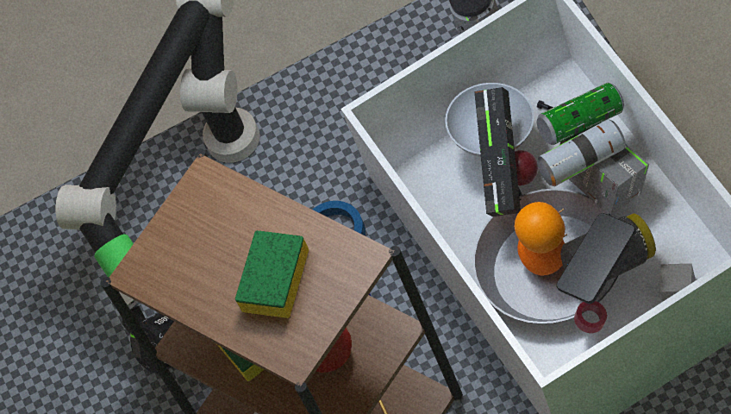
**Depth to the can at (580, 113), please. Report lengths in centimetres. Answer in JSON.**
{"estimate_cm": 421}

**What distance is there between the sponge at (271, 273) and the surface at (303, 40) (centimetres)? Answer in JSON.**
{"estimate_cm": 169}

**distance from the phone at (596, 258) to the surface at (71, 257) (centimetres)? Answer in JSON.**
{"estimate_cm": 93}

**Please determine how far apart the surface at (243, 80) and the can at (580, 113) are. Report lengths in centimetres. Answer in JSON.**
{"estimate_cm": 133}

